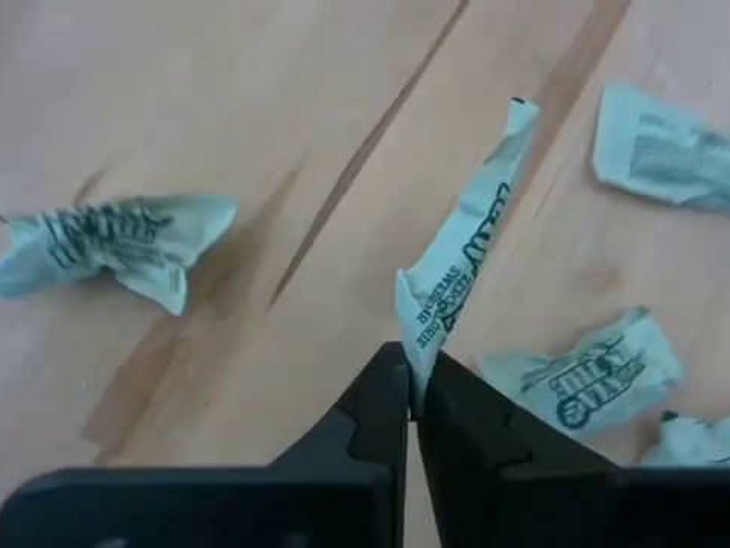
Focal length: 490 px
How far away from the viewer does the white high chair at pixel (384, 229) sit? I don't see any white high chair in this image.
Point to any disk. I'd need a view that shows the disk, and this one doesn't.
